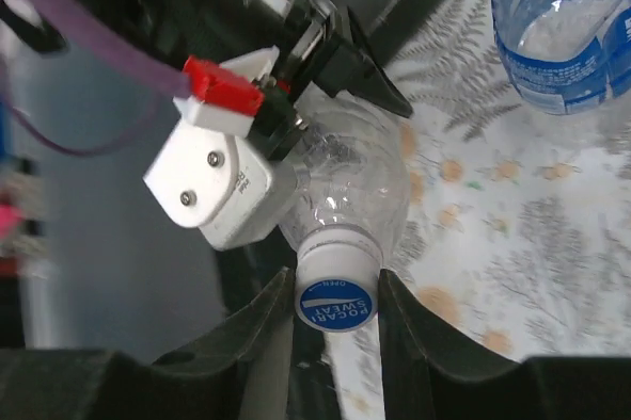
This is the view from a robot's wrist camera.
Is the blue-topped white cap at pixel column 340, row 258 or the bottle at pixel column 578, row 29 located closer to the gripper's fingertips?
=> the blue-topped white cap
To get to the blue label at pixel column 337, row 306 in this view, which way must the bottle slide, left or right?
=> left
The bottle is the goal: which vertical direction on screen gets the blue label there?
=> up
